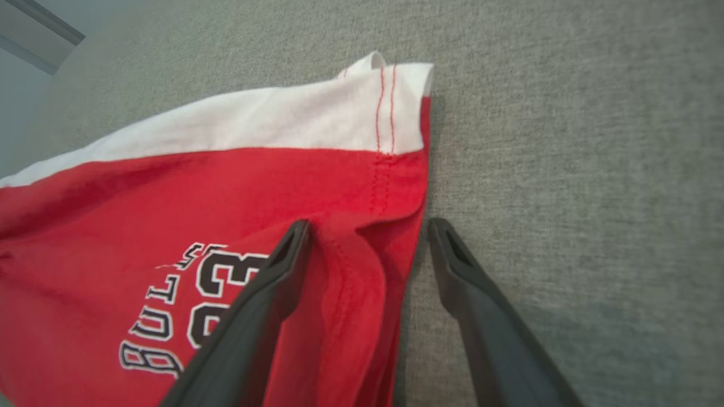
At which pixel can you see the hem, and how far away, in metres? If it isn't there, say can't see it. Answer: (423, 168), 0.095 m
Find the depth of the spot at (127, 180). (in metres) Leave out the unit. Answer: 0.155
In terms of distance to the camera, which is greater: the spot at (618, 25) or the spot at (41, 68)? Answer: spot at (41, 68)
